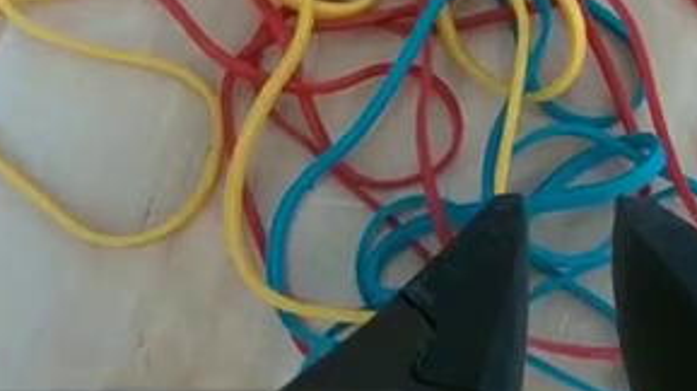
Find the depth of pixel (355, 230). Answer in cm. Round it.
Depth: 15 centimetres.
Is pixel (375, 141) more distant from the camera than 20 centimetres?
No.
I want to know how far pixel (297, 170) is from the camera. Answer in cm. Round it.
Roughly 16 centimetres from the viewpoint.
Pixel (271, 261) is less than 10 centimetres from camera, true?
No.
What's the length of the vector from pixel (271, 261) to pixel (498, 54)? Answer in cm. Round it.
Around 6 centimetres.
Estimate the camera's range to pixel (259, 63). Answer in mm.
Roughly 161 millimetres.
